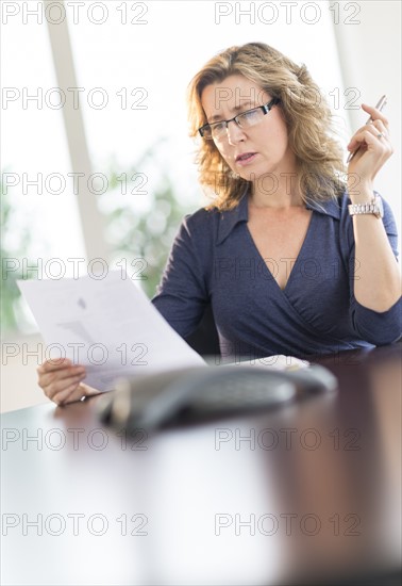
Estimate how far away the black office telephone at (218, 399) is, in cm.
152.9
